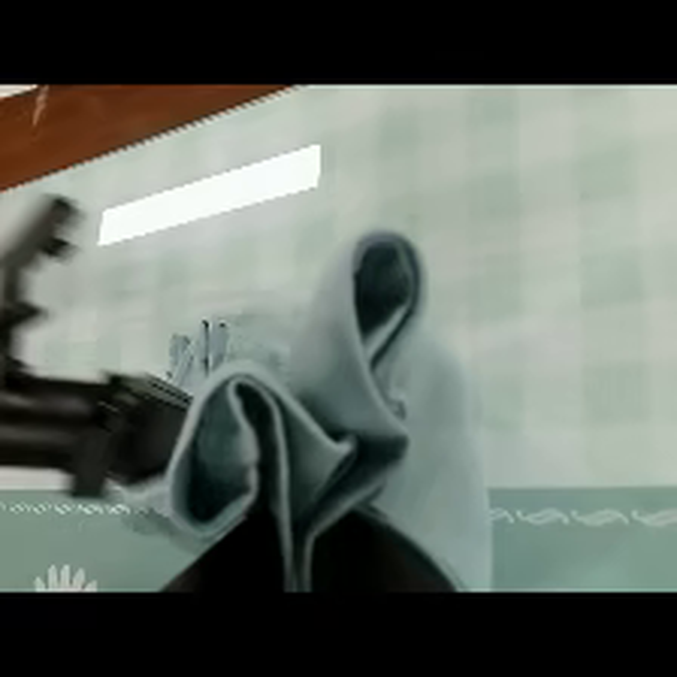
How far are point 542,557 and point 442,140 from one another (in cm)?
32.9

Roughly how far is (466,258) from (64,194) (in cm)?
50.3

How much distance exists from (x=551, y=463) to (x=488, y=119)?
273mm

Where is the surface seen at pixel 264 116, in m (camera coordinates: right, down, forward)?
(-0.028, -0.250, 0.666)

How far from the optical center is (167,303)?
2.224 feet

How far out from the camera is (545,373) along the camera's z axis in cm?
47.0

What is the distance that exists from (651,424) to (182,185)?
0.487 metres

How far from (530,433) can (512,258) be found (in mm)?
130

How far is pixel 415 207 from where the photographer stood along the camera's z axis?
1.827 ft

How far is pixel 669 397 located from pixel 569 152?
0.629 feet

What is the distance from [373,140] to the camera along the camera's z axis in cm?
59.3

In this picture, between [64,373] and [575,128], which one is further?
[64,373]

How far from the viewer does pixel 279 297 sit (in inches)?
23.89

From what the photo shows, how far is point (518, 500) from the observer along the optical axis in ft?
1.502

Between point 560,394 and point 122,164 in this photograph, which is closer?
point 560,394

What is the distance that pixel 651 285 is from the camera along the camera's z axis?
0.449 meters

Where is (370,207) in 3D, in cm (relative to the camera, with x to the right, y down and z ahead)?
(6.4, -14.2, 57.9)

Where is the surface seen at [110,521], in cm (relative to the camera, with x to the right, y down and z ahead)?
(-17.2, 13.7, 65.1)

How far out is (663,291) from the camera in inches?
17.48

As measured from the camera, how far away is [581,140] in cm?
49.8
